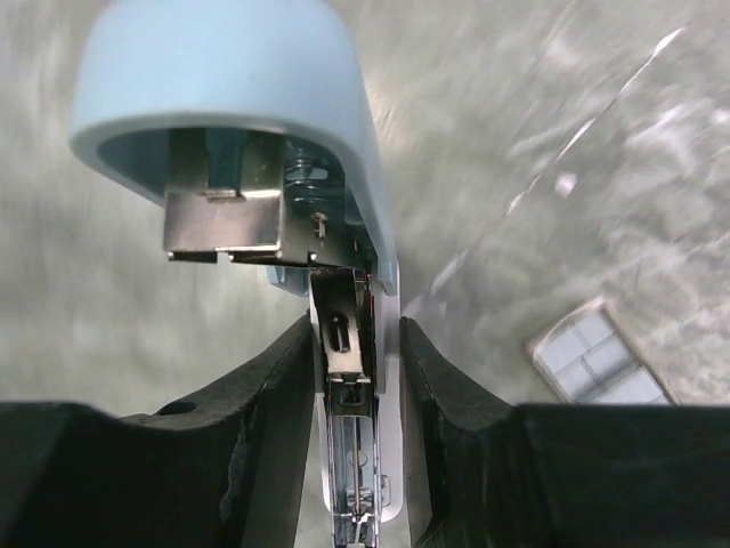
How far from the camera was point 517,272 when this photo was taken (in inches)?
6.34

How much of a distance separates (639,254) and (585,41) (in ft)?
0.248

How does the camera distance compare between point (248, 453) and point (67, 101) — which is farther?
point (67, 101)

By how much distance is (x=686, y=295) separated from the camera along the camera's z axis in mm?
161

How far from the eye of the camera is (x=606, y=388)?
0.517ft

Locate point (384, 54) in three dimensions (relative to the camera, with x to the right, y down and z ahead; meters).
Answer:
(0.004, -0.074, 0.152)

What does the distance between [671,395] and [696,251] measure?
52 mm

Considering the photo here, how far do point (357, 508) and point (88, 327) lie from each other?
0.393 feet

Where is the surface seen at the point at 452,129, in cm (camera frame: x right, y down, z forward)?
(2.7, -4.9, 15.5)

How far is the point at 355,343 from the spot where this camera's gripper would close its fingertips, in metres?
0.027

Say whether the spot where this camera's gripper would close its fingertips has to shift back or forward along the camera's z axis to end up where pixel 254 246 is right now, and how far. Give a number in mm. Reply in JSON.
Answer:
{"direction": "back", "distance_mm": 88}

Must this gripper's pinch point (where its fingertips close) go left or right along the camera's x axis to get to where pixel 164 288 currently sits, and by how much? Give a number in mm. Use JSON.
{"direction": "left", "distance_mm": 72}

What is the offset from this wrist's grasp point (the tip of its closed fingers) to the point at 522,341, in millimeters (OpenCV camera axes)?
(60, 7, 15)

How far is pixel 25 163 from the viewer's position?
6.33 inches

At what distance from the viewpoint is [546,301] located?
16.2cm

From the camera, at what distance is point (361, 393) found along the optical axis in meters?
0.133

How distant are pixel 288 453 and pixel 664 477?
0.070m

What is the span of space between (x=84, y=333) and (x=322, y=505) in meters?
0.113

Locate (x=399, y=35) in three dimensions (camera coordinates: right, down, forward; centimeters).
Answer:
(0.9, -8.0, 15.1)

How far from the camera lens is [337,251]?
0.088 metres

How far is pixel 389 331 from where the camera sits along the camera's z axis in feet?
0.450

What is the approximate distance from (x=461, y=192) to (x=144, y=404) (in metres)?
0.144

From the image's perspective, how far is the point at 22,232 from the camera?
6.46 inches
